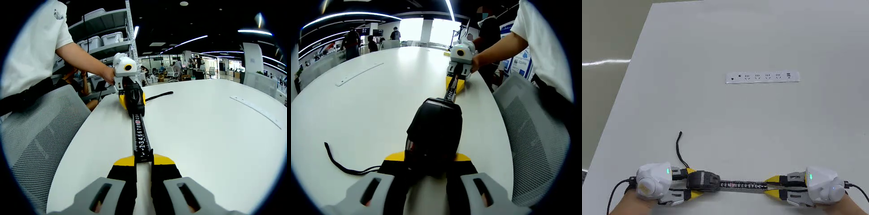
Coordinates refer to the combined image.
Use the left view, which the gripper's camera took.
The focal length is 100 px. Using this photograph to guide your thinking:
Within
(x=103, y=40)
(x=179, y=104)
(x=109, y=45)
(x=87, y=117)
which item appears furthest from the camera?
(x=103, y=40)

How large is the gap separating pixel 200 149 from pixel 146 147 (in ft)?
0.283

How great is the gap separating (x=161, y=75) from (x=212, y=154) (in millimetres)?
5363

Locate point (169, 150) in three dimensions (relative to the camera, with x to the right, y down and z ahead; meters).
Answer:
(0.039, 0.063, 0.138)

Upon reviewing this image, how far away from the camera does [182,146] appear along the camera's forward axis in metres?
0.139

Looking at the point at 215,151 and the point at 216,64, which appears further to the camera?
the point at 216,64

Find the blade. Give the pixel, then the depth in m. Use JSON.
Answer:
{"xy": [139, 135], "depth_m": 0.162}

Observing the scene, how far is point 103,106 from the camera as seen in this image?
39.2 centimetres

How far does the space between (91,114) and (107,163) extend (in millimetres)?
272

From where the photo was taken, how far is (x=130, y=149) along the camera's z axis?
151mm

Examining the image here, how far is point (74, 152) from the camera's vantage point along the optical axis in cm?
14.7

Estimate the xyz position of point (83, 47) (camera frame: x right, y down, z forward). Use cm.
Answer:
(-82.6, -84.9, 86.0)

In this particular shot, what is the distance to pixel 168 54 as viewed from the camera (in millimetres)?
5171

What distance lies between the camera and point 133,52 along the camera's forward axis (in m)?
0.918

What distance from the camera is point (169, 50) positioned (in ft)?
16.453

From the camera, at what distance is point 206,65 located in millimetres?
4477

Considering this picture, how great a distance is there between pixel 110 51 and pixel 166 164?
1359 millimetres

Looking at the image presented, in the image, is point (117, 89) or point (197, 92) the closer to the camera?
point (117, 89)
